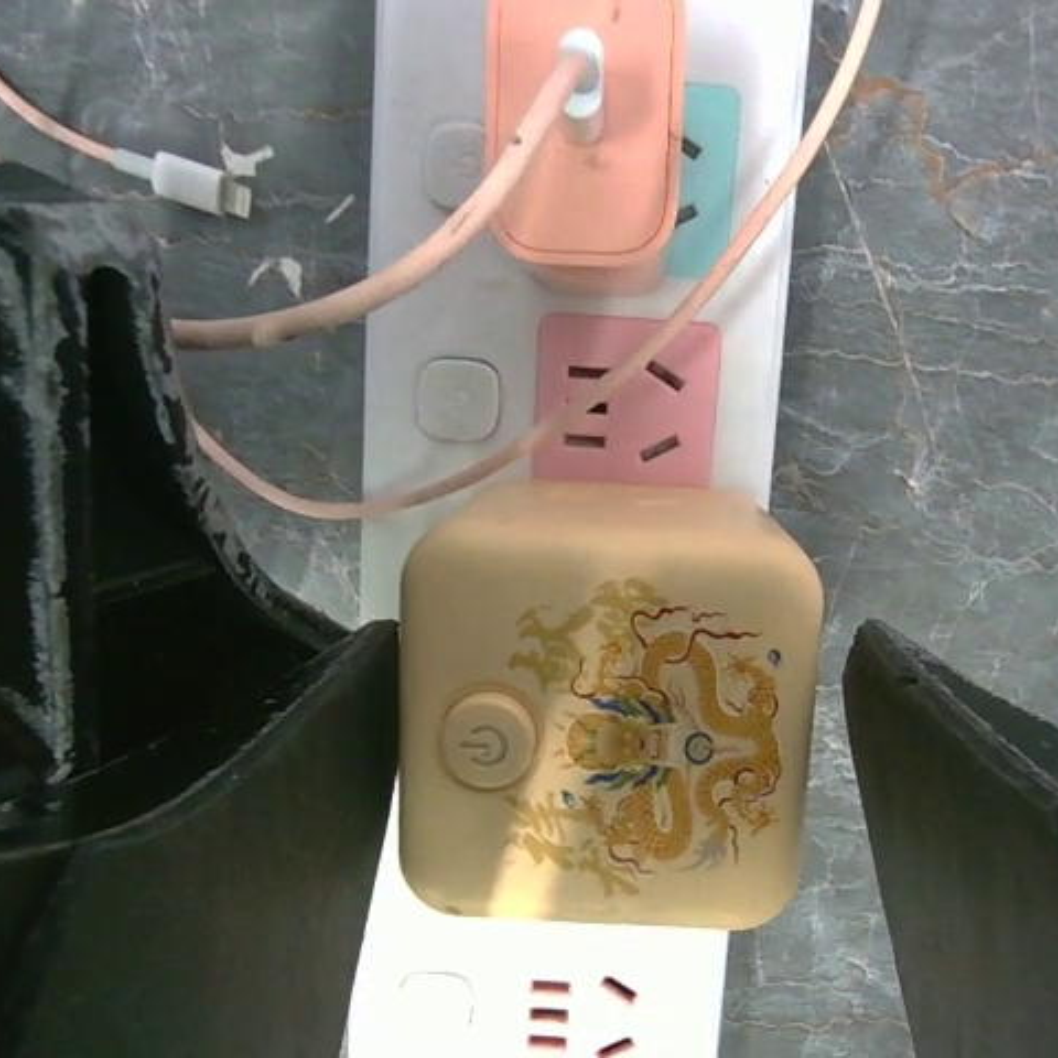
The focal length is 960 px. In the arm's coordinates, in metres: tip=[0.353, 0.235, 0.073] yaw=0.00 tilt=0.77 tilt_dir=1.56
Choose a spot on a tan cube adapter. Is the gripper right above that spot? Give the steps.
Tan cube adapter: at (607, 728)
Spot straight below the gripper: (624, 639)
Gap right in the picture: about -0.003 m
Gap up in the picture: about -0.006 m
Picture right, in the arm's axes = (cos(yaw), sin(yaw)) = (cos(0.00), sin(0.00)) = (1.000, 0.000)
Picture up, in the arm's axes = (-sin(yaw), cos(yaw)) = (0.000, 1.000)
Move = gap right * picture right + gap up * picture up = -0.003 * (1.000, 0.000) + (-0.006) * (0.000, 1.000) = (-0.003, -0.006) m
Goal = tip + move = (0.353, 0.235) + (-0.003, -0.006) = (0.350, 0.229) m
Length of the move = sqrt((-0.003)^2 + (-0.006)^2) = 0.007 m
Lined up (within 0.02 m)? 0.007 < 0.02, so yes
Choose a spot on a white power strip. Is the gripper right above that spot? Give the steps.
White power strip: at (589, 1003)
Spot straight below the gripper: (624, 639)
Gap right in the picture: about -0.008 m
Gap up in the picture: about -0.086 m
Picture right, in the arm's axes = (cos(yaw), sin(yaw)) = (cos(0.00), sin(0.00)) = (1.000, 0.000)
Picture up, in the arm's axes = (-sin(yaw), cos(yaw)) = (0.000, 1.000)
Move = gap right * picture right + gap up * picture up = -0.008 * (1.000, 0.000) + (-0.086) * (0.000, 1.000) = (-0.008, -0.086) m
Goal = tip + move = (0.353, 0.235) + (-0.008, -0.086) = (0.345, 0.149) m
Length of the move = sqrt((-0.008)^2 + (-0.086)^2) = 0.086 m
Lined up (within 0.02 m)? 0.086 >= 0.02, so no
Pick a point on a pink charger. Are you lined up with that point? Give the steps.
Pink charger: at (589, 133)
Spot straight below the gripper: (624, 639)
Gap right in the picture: about -0.005 m
Gap up in the picture: about 0.073 m
Picture right, in the arm's axes = (cos(yaw), sin(yaw)) = (cos(0.00), sin(0.00)) = (1.000, 0.000)
Picture up, in the arm's axes = (-sin(yaw), cos(yaw)) = (0.000, 1.000)
Move = gap right * picture right + gap up * picture up = -0.005 * (1.000, 0.000) + 0.073 * (0.000, 1.000) = (-0.005, 0.073) m
Goal = tip + move = (0.353, 0.235) + (-0.005, 0.073) = (0.348, 0.308) m
Length of the move = sqrt((-0.005)^2 + 0.073^2) = 0.073 m
Lined up (within 0.02 m)? 0.073 >= 0.02, so no
